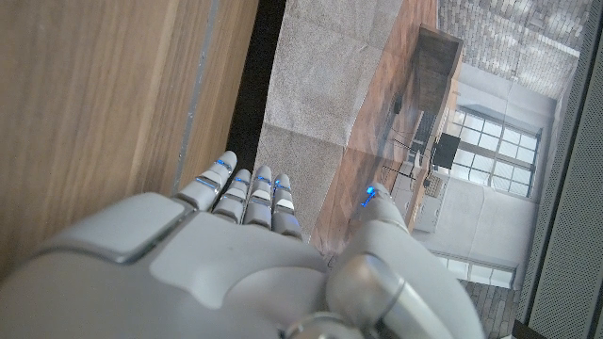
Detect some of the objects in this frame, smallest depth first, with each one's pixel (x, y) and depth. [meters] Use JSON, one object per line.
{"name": "wooden desk", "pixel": [103, 102], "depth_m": 0.115}
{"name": "black monitor", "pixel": [447, 147], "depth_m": 0.518}

